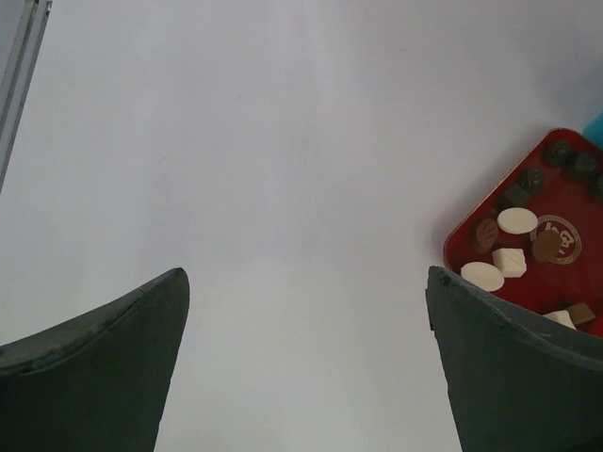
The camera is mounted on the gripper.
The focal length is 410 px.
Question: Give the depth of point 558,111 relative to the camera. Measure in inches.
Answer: 18.9 in

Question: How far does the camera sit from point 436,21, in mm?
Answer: 528 mm

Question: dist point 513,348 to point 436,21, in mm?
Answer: 550 mm

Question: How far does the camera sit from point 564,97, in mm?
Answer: 489 mm

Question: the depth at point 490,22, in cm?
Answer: 53.3 cm

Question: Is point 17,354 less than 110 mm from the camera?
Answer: Yes

